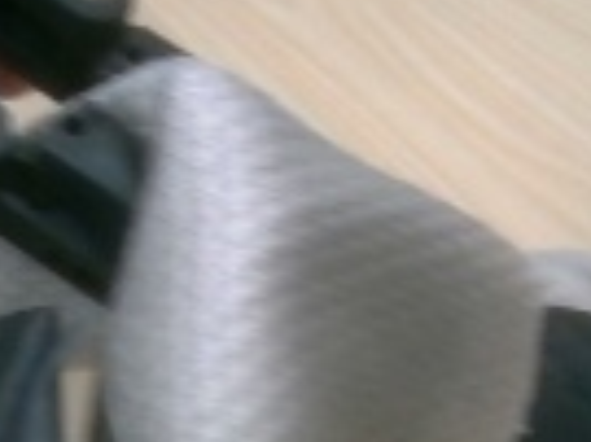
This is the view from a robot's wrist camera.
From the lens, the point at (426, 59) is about 36.6 cm away.
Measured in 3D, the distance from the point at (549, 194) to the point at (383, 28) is 11.2 cm.
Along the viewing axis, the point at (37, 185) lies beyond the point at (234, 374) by 2.6 cm.
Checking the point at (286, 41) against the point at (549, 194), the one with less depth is the point at (549, 194).
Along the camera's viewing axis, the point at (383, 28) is 38.4 cm out.
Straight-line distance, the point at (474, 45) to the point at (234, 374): 29.6 cm.
